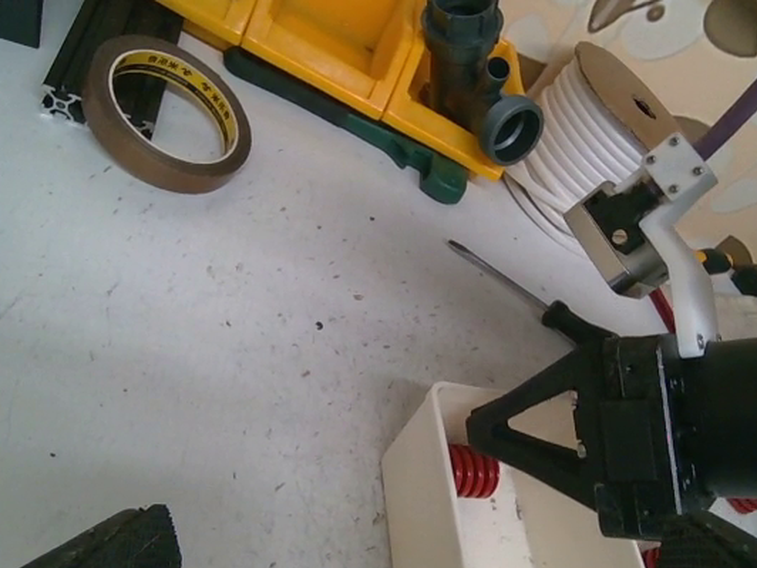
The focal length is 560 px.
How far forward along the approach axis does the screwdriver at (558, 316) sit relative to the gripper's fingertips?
~14.1 in

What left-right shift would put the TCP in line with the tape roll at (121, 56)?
7.3 in left

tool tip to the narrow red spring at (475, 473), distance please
~8.5 in

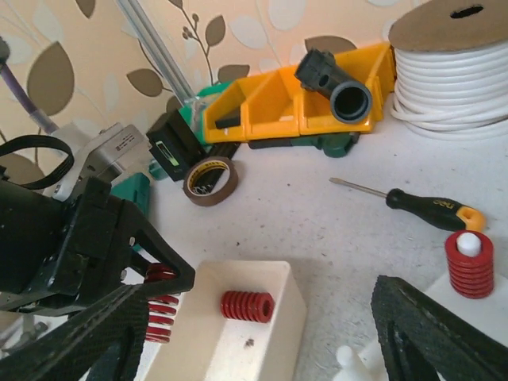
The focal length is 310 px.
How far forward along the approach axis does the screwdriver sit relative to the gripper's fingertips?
~7.4 in

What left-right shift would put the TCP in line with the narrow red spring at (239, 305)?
0.7 in left

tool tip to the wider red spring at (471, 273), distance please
~8.3 in

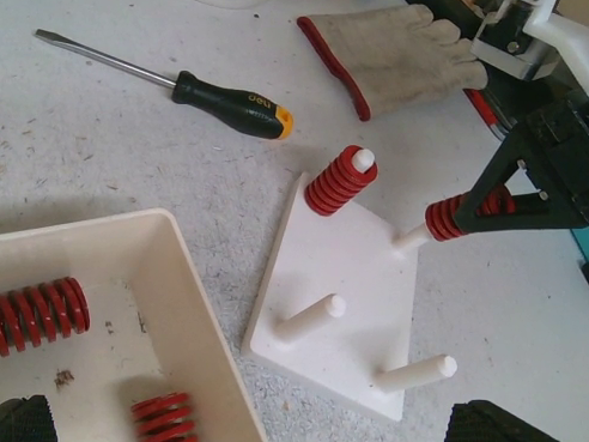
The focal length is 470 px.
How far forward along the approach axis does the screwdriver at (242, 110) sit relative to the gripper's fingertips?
~11.9 in

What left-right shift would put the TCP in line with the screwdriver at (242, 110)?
0.4 in left

